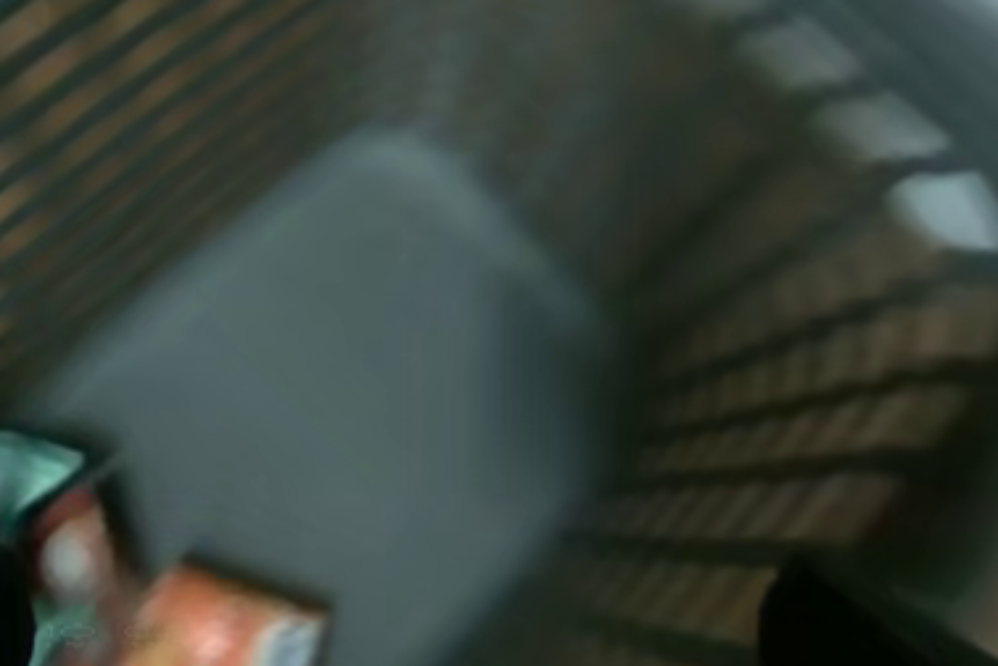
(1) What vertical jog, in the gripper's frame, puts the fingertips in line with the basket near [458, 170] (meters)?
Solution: 0.074 m down
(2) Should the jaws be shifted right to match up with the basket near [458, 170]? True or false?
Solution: True
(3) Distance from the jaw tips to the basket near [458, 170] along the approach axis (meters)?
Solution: Around 0.383 m
